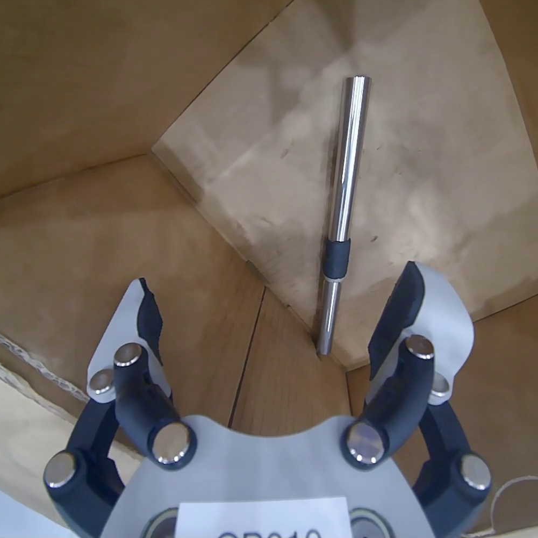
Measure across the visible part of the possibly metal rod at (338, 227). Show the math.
Actual span ≈ 23.4 cm
Edge pixels: (322, 354), (358, 75)
Span in the image = √((358 − 322)² + (354 − 75)²) = 281 px
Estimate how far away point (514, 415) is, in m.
0.178
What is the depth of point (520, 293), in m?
0.228
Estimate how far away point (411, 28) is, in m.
0.144
